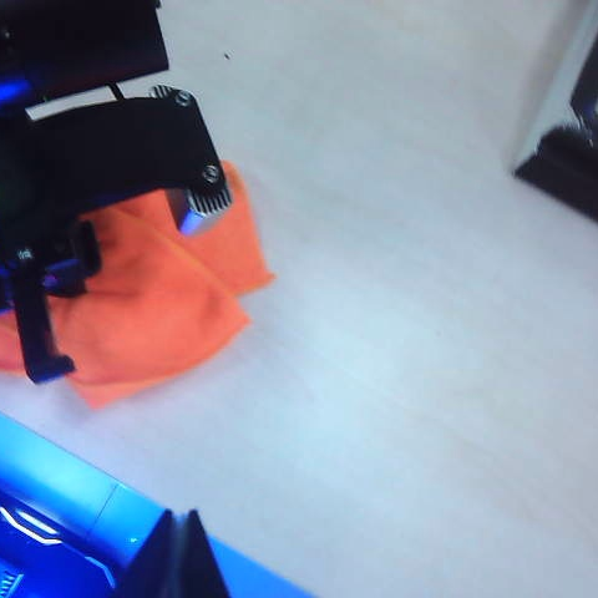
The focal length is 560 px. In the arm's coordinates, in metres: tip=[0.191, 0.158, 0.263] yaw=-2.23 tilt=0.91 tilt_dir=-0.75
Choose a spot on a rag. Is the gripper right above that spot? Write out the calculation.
Rag: pixel (150, 310)
Spot straight below the gripper: (167, 508)
Offset right in the image ≈ -0.018 m
Offset up in the image ≈ 0.109 m
Image right, in the arm's axes = (cos(yaw), sin(yaw)) = (cos(-2.23), sin(-2.23)) = (-0.612, -0.790)
Image up, in the arm's axes = (-sin(yaw), cos(yaw)) = (0.790, -0.612)
Move = offset right × image right + offset up × image up = -0.018 × (-0.612, -0.790) + 0.109 × (0.790, -0.612) = (0.097, -0.052) m
Target = tip + move = (0.191, 0.158) + (0.097, -0.052) = (0.288, 0.106) m
Distance to move = √(0.097² + (-0.052)²) = 0.110 m
Lined up (within 0.02 m)? 0.110 ≥ 0.02, so no
